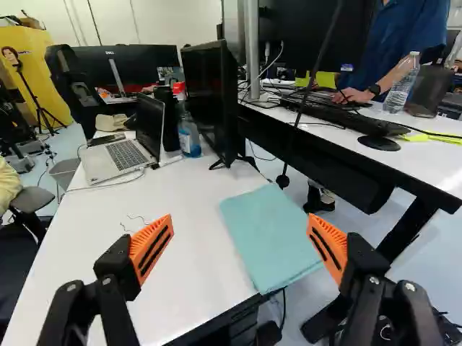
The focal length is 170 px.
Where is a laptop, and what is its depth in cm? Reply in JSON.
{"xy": [111, 160], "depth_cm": 65.3}
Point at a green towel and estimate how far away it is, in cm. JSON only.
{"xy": [267, 225], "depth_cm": 39.7}
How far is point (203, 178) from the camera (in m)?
0.578
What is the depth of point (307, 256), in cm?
33.2
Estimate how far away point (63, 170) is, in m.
1.446
